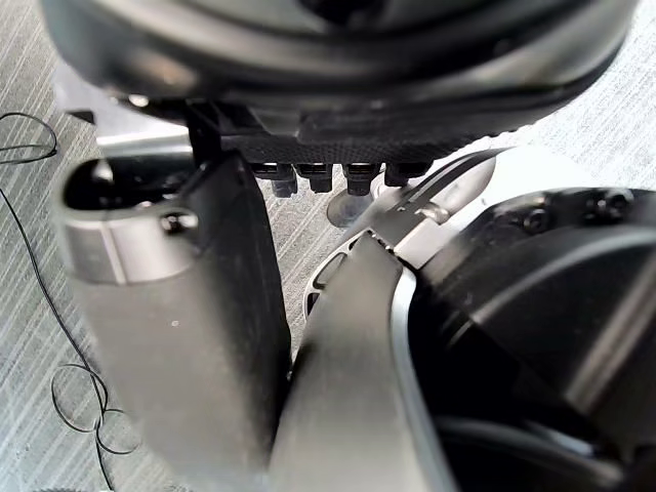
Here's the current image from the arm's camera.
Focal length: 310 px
The range from the camera to the spot at (33, 86) is 658 millimeters.
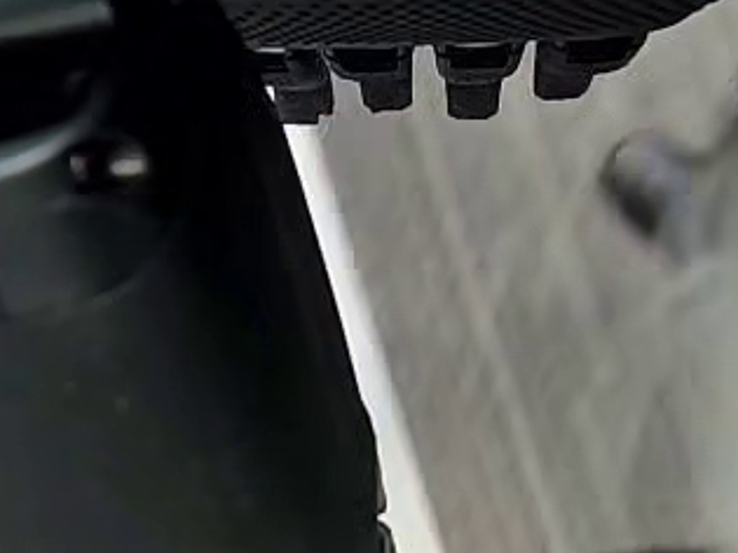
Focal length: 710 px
The range from the camera to the spot at (441, 354) is 734 millimeters.
